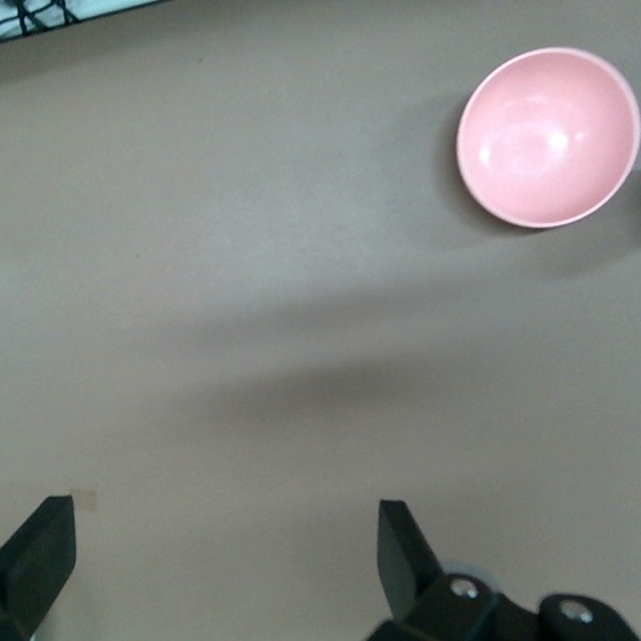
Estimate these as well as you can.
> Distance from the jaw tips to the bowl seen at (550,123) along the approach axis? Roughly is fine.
29 cm forward.
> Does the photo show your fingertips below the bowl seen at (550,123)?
Yes.
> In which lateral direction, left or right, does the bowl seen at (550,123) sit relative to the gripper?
I'd say right.
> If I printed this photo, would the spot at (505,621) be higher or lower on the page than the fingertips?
In the photo, the spot at (505,621) appears lower than the fingertips.
